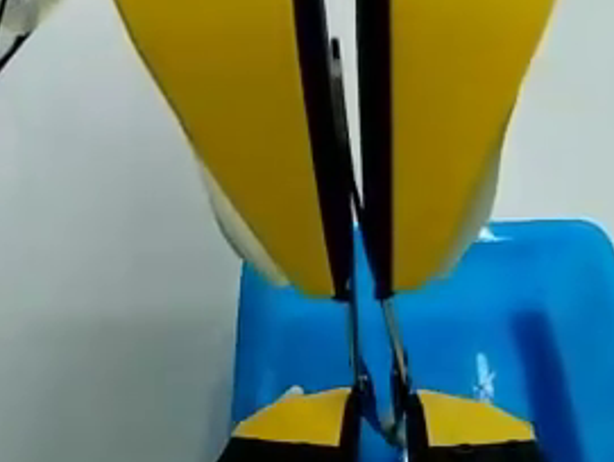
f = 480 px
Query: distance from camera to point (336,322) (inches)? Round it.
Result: 7
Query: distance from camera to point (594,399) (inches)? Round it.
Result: 5
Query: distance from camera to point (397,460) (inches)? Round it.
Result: 6
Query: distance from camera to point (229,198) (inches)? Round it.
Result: 2
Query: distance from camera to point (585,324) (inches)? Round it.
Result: 6
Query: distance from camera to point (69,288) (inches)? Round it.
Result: 8
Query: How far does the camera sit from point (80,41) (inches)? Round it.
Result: 14
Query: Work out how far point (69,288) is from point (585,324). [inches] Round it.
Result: 9
